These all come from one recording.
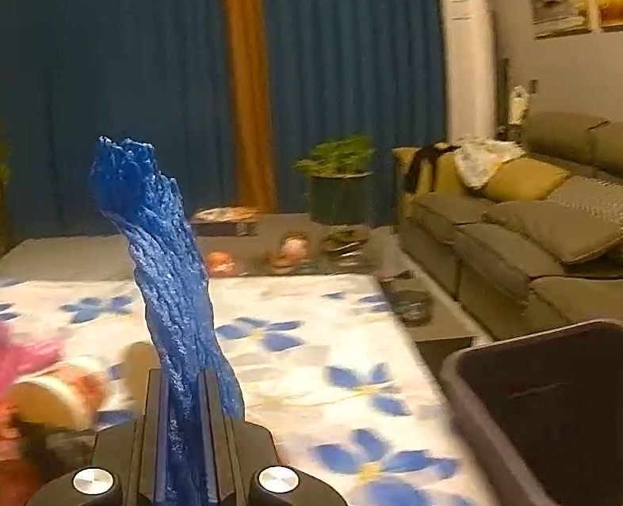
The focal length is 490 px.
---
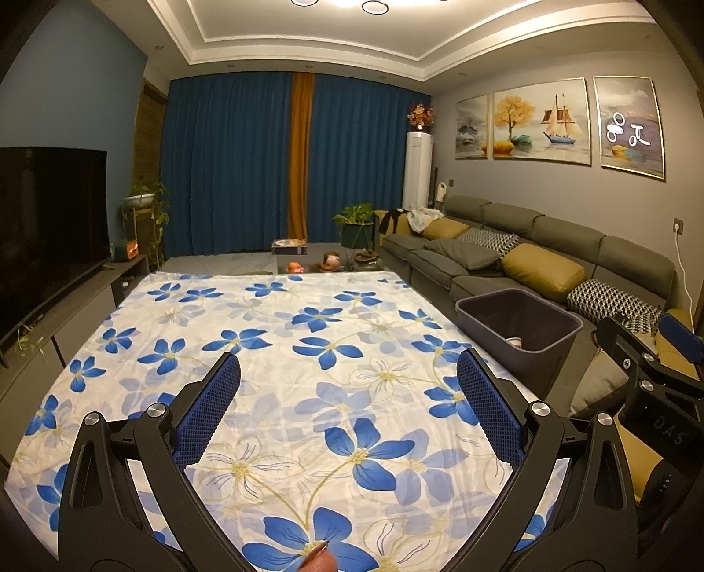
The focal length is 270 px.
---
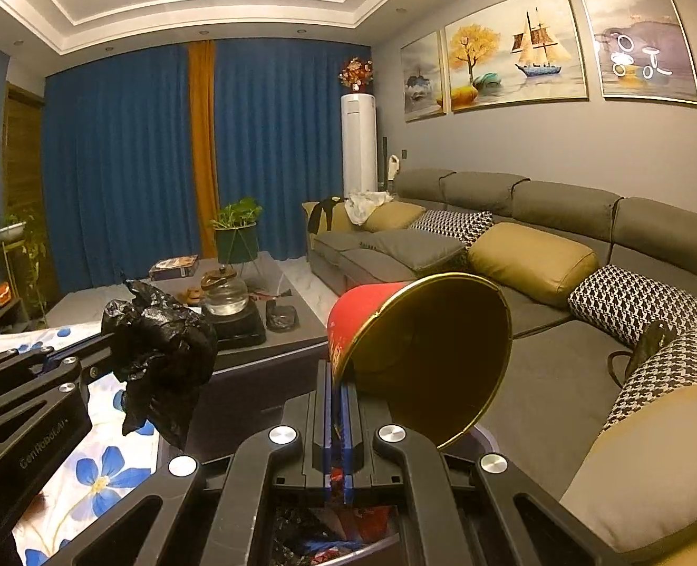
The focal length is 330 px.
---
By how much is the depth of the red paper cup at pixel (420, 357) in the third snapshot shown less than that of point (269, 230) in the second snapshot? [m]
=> 3.17 m.
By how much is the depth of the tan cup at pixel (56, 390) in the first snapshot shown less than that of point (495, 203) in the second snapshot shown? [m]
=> 1.99 m.
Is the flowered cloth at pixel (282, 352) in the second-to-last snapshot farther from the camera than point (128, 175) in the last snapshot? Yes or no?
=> No.
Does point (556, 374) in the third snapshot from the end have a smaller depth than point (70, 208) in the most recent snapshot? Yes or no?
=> Yes.
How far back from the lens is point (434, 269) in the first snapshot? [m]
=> 2.49 m.
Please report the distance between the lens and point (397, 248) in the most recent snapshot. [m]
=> 1.81 m.
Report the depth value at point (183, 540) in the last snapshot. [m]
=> 0.05 m.
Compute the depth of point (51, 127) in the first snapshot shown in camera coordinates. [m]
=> 3.10 m.
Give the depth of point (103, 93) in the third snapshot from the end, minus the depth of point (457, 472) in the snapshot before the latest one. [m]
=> 2.89 m.
